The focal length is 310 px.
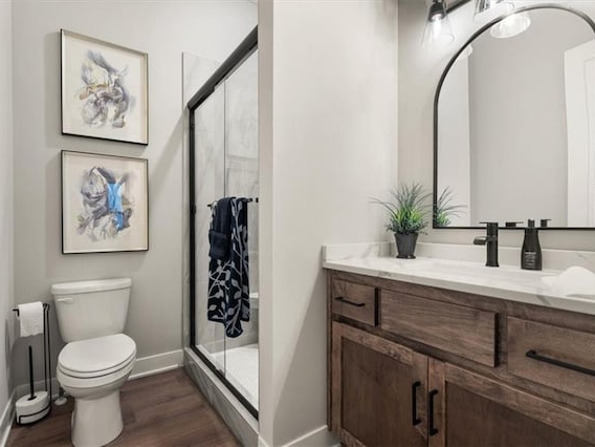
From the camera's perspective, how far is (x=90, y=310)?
196cm

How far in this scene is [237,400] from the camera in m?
1.72

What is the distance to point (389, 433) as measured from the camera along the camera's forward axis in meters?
1.21

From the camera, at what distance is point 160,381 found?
2.23 meters

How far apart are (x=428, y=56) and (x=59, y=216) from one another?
97.0 inches

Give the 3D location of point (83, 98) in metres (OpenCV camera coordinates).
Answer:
(-1.46, -0.85, 2.09)

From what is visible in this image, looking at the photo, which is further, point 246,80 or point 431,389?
point 246,80

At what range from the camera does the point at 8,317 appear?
1.78 metres

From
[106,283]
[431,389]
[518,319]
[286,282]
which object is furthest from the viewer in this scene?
[106,283]

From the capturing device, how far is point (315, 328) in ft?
4.87

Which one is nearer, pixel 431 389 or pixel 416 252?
pixel 431 389

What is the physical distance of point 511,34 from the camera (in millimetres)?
1392

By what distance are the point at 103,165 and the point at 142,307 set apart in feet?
3.53

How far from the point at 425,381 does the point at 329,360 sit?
1.66 feet

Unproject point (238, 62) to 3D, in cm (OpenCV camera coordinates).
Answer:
(-34, -91, 176)

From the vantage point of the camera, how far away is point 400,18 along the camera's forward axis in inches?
71.5

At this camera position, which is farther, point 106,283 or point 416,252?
point 106,283

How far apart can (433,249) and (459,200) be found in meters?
0.28

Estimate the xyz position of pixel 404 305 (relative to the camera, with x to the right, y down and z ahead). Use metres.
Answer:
(0.39, 0.30, 1.16)

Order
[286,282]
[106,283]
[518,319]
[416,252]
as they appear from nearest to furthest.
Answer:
[518,319]
[286,282]
[416,252]
[106,283]

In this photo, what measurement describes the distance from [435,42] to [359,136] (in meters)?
0.63

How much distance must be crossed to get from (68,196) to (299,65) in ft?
5.71

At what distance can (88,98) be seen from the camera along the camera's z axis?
2.10 m
